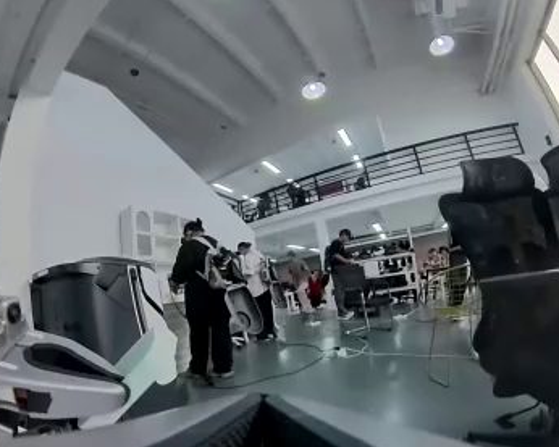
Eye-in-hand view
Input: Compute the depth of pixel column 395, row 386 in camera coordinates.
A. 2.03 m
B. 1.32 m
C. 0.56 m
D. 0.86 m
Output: B
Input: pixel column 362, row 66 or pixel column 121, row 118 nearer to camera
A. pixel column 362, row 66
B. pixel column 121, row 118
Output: B
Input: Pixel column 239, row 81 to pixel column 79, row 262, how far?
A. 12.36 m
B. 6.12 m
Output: B
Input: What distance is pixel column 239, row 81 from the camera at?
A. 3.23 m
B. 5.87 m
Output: B
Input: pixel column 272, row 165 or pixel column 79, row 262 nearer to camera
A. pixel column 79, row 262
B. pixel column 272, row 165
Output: A
